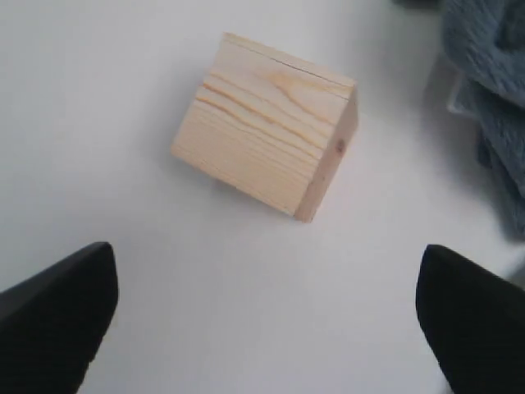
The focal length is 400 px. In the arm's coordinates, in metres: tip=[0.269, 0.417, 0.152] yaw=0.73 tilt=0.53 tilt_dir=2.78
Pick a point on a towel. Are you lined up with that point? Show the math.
Towel: pixel (493, 89)
Going straight down, the gripper lands at: (319, 256)
Gap right in the image ≈ 0.089 m
Gap up in the image ≈ 0.087 m
Image right, in the arm's axes = (cos(yaw), sin(yaw)) = (cos(0.73), sin(0.73)) = (0.745, 0.667)
Image up, in the arm's axes = (-sin(yaw), cos(yaw)) = (-0.667, 0.745)
Move = gap right × image right + gap up × image up = 0.089 × (0.745, 0.667) + 0.087 × (-0.667, 0.745) = (0.008, 0.124) m
Target = tip + move = (0.269, 0.417) + (0.008, 0.124) = (0.277, 0.541) m
Distance to move = √(0.008² + 0.124²) = 0.124 m
Lined up (within 0.02 m)? 0.124 ≥ 0.02, so no
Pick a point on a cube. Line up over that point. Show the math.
Cube: pixel (267, 124)
Going straight down, the gripper lands at: (319, 256)
Gap right in the image ≈ -0.020 m
Gap up in the image ≈ 0.073 m
Image right, in the arm's axes = (cos(yaw), sin(yaw)) = (cos(0.73), sin(0.73)) = (0.745, 0.667)
Image up, in the arm's axes = (-sin(yaw), cos(yaw)) = (-0.667, 0.745)
Move = gap right × image right + gap up × image up = -0.020 × (0.745, 0.667) + 0.073 × (-0.667, 0.745) = (-0.064, 0.041) m
Target = tip + move = (0.269, 0.417) + (-0.064, 0.041) = (0.205, 0.458) m
Distance to move = √((-0.064)² + 0.041²) = 0.076 m
Already lined up (within 0.02 m)? 0.076 ≥ 0.02, so no
